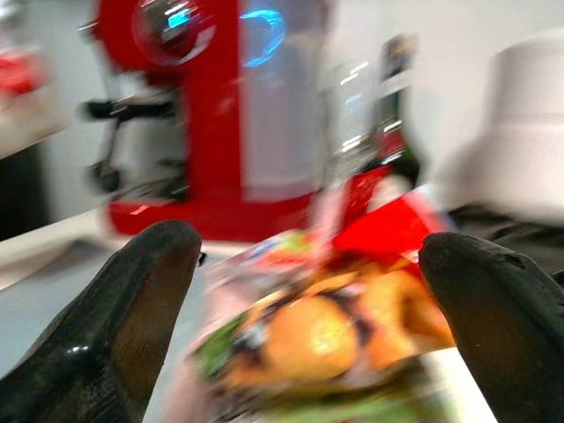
the surface at (286, 312) vs the surface at (492, 331) depth delta ... 5.1 cm.
more distant: the surface at (136, 110) or the surface at (3, 300) ... The surface at (136, 110).
closer one (the surface at (538, 401), the surface at (382, 154)) ... The surface at (538, 401).
the surface at (137, 28) camera range ... 35.2 cm.
